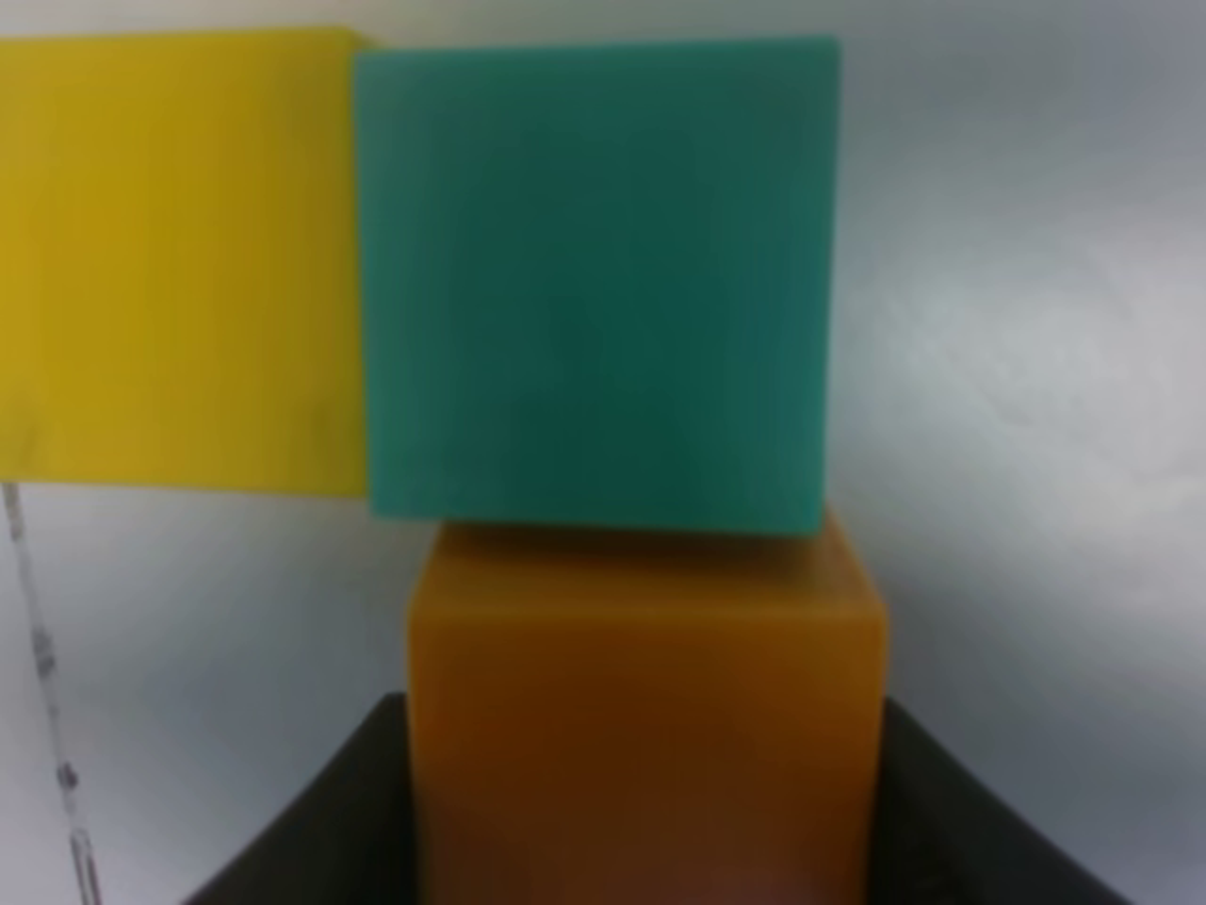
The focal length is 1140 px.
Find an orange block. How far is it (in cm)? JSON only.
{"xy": [639, 717], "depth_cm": 9.8}
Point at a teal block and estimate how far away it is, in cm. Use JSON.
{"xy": [592, 285], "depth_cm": 9.7}
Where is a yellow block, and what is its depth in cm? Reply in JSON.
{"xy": [179, 264], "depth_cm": 12.8}
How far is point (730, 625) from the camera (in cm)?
9.6
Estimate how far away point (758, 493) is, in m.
0.10
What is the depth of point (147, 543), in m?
0.16
